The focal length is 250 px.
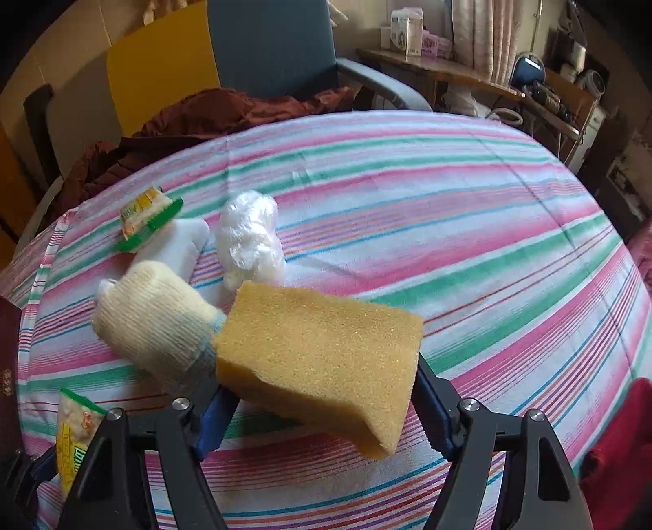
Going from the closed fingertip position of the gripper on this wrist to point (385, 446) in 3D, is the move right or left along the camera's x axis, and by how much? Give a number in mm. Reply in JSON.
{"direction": "right", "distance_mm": 18}

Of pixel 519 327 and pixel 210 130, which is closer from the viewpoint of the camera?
pixel 519 327

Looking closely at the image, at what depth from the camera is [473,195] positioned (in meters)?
0.199

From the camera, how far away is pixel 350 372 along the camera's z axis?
74 mm

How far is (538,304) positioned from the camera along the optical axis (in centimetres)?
13.9

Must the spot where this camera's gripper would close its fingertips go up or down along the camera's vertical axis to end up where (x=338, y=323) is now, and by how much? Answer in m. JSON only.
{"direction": "up", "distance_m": 0.023}

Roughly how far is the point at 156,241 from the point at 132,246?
0.021m

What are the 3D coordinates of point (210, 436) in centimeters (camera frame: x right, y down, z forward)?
(-3.9, 5.2, 6.8)

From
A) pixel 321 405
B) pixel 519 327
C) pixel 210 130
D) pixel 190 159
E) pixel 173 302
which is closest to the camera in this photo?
pixel 321 405

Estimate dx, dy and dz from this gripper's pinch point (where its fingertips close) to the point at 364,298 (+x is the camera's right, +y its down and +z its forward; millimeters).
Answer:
(23, -29, 22)

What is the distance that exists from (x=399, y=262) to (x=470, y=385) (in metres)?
0.092

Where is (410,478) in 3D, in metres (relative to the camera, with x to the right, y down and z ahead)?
(0.044, 0.098, 0.095)

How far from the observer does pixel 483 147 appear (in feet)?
0.822

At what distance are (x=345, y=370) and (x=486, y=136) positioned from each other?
0.398 meters

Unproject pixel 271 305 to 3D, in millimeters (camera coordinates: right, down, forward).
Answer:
(-19, 7, 88)

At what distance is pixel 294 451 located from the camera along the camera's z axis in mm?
106

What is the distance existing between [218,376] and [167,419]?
2.5cm

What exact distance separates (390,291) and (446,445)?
0.104m

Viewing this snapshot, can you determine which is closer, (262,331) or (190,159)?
(262,331)

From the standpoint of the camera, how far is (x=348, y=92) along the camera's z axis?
15.35 inches

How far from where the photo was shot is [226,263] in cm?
13.4

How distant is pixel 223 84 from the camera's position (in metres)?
0.533

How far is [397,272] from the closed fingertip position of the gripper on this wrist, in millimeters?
71

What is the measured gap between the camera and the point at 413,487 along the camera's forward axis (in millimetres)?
91

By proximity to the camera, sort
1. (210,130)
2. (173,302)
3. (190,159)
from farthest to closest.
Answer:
(210,130) > (190,159) > (173,302)

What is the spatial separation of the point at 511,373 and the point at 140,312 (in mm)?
208

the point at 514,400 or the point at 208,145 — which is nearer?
the point at 514,400
